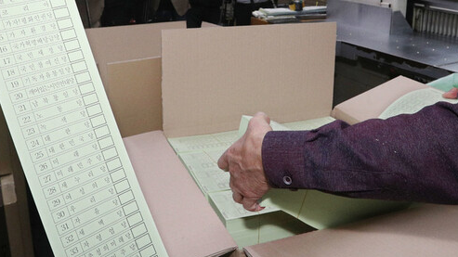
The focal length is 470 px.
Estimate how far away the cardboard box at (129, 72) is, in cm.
118.8
